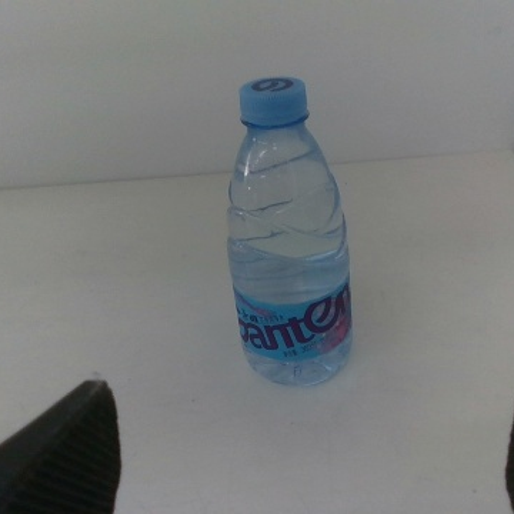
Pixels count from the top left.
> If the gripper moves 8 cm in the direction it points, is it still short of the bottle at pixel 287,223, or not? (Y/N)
Y
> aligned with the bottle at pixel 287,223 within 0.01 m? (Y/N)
N
